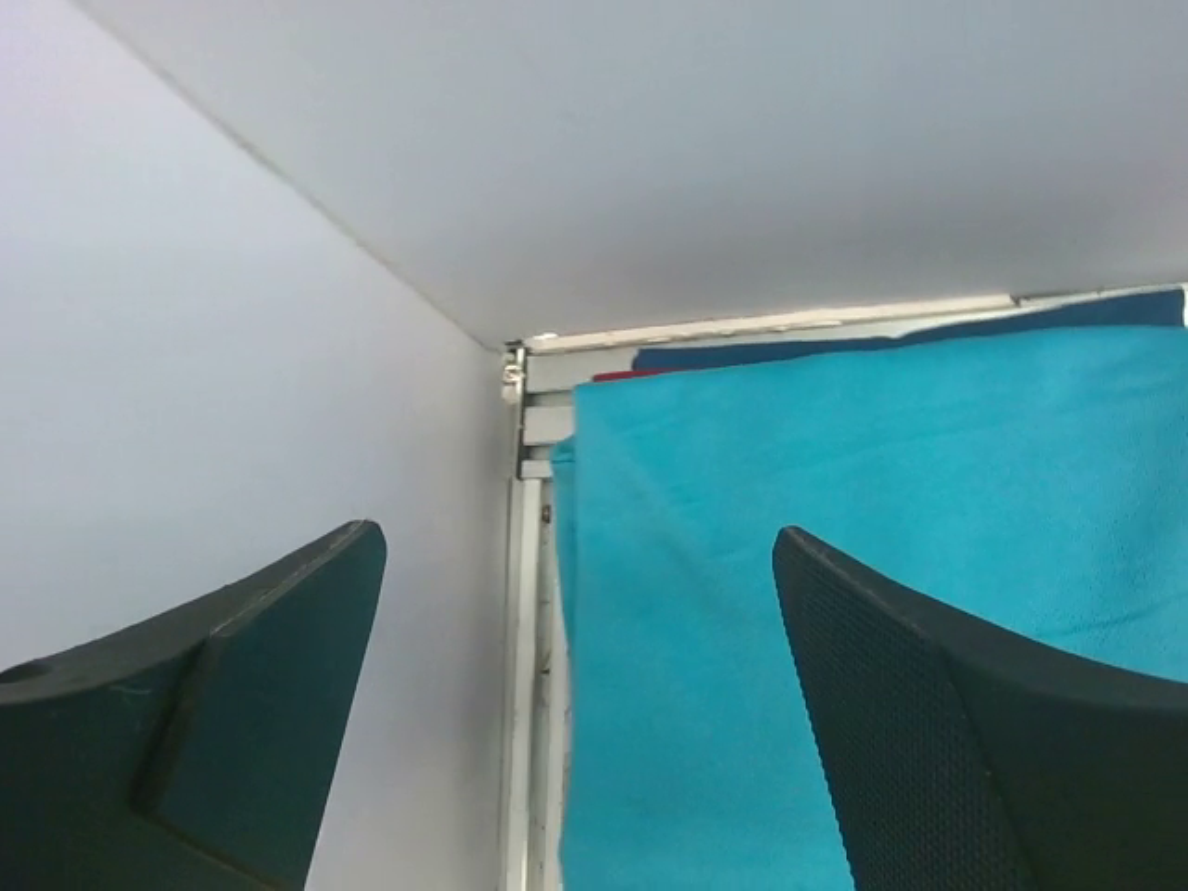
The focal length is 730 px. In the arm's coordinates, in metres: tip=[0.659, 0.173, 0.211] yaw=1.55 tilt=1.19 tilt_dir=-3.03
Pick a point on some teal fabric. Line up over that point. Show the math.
Teal fabric: at (1005, 474)
Where the gripper would land: (690, 604)
Error right in the picture ≈ 0.117 m
Error up in the picture ≈ 0.044 m
Picture right, in the arm's axes = (cos(yaw), sin(yaw)) = (cos(1.55), sin(1.55)) = (0.021, 1.000)
Picture up, in the arm's axes = (-sin(yaw), cos(yaw)) = (-1.000, 0.021)
Move = error right × picture right + error up × picture up = 0.117 × (0.021, 1.000) + 0.044 × (-1.000, 0.021) = (-0.042, 0.118) m
Target = tip + move = (0.659, 0.173) + (-0.042, 0.118) = (0.617, 0.291) m
Length of the move = √((-0.042)² + 0.118²) = 0.125 m
Lined up before moving (within 0.02 m)? 0.125 ≥ 0.02, so no
